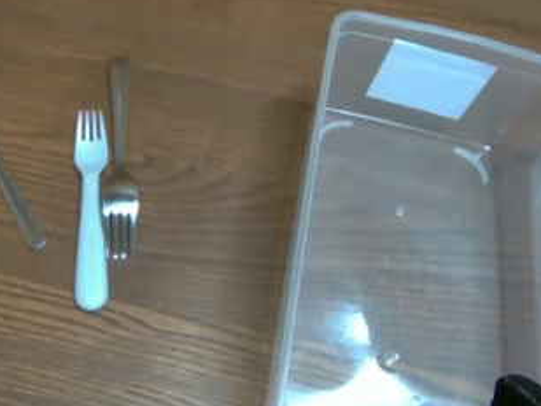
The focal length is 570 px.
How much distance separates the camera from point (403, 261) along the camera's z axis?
0.440 m

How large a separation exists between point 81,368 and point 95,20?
12.18 inches

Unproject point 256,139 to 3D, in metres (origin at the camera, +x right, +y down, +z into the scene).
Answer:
(-0.013, -0.053, 0.470)

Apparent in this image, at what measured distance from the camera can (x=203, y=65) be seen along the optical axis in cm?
49.8

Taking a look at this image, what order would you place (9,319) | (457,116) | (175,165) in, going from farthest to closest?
(457,116) → (175,165) → (9,319)

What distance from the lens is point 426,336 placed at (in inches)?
16.32

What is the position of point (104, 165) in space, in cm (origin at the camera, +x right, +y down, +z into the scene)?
(-12.7, -2.9, 42.4)

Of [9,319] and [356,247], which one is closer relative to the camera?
[9,319]

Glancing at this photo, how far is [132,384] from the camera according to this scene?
0.357 m

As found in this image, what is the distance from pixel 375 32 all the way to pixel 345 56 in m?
0.029

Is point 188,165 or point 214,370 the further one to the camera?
point 188,165

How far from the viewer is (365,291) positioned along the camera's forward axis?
16.62 inches

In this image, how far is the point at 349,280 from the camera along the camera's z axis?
0.423m

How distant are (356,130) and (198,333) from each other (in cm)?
22.2

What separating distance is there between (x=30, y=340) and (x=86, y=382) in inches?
1.82

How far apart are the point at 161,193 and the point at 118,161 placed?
42 mm

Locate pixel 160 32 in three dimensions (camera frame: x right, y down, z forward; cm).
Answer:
(-10.1, -15.5, 50.6)

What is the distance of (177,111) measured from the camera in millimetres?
467

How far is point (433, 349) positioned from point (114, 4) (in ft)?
1.307

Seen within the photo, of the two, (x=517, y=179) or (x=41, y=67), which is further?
(x=517, y=179)

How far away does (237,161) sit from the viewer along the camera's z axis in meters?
0.454

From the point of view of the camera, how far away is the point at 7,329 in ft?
1.170

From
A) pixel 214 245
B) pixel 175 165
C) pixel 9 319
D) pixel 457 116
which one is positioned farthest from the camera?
pixel 457 116
